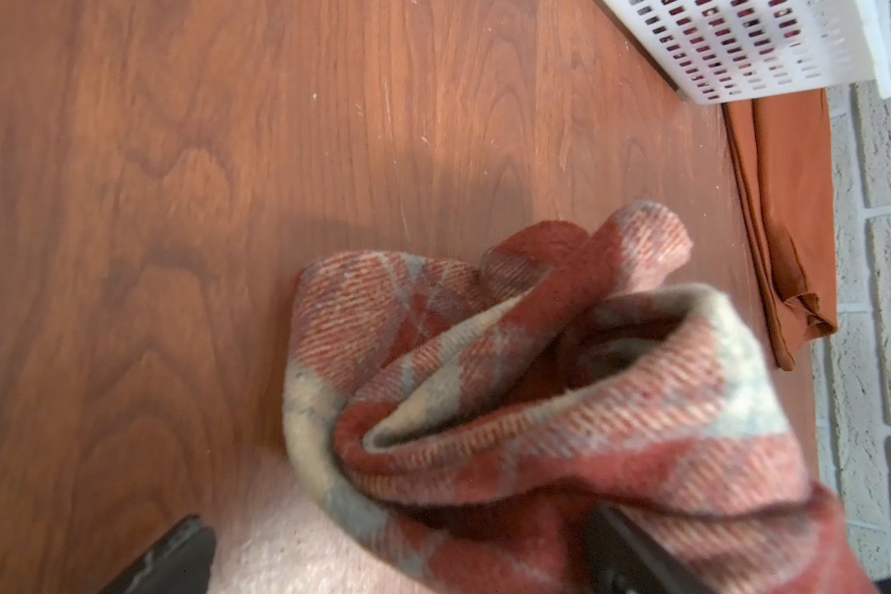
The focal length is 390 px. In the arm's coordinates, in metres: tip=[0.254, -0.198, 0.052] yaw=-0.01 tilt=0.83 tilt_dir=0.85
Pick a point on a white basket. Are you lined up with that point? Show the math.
White basket: at (757, 19)
Where the gripper would land if lowered straight down: (331, 478)
Error right in the image ~ 0.228 m
Error up in the image ~ 0.214 m
Image right, in the arm's axes = (cos(yaw), sin(yaw)) = (cos(-0.01), sin(-0.01)) = (1.000, -0.010)
Image up, in the arm's axes = (-sin(yaw), cos(yaw)) = (0.010, 1.000)
Move = error right * image right + error up * image up = 0.228 * (1.000, -0.010) + 0.214 * (0.010, 1.000) = (0.230, 0.212) m
Goal = tip + move = (0.254, -0.198) + (0.230, 0.212) = (0.484, 0.014) m
Distance to move = sqrt(0.230**2 + 0.212**2) = 0.313 m
Lined up (within 0.02 m)? 0.313 >= 0.02, so no
